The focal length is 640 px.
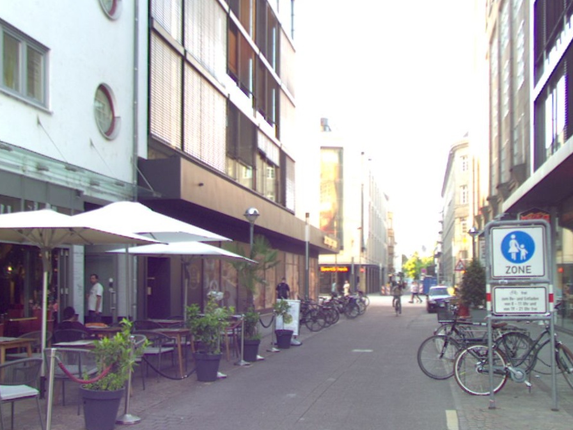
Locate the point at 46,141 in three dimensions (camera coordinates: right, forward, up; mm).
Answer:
(-4773, 12612, 1414)

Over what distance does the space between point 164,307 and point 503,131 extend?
75.4 ft

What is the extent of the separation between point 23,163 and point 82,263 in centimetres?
278

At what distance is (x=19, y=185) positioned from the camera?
1174cm

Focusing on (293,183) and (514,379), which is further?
(293,183)

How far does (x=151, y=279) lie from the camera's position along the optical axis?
60.5 feet

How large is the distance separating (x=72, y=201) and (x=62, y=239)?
14.3ft

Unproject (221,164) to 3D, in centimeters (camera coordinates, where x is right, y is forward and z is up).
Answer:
(-236, 2314, 173)

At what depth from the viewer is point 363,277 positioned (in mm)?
77426

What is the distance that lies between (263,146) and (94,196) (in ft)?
51.6

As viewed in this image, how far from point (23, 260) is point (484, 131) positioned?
36816 millimetres

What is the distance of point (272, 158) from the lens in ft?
103

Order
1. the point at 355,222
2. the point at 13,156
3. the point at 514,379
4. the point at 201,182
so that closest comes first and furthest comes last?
1. the point at 514,379
2. the point at 13,156
3. the point at 201,182
4. the point at 355,222

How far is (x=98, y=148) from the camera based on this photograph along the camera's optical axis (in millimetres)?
14693

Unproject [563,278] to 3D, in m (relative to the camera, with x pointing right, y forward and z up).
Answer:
(3.18, 7.47, -0.72)

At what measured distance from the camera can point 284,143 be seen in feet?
113

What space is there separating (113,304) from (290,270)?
20327 millimetres

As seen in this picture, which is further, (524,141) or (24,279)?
(524,141)

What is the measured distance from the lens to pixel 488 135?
1587 inches

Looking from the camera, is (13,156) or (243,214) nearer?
(13,156)

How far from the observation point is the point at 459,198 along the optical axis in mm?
79606

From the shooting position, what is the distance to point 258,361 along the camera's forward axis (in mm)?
12517

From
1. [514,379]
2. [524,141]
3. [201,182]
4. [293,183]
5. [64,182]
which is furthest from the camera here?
[293,183]
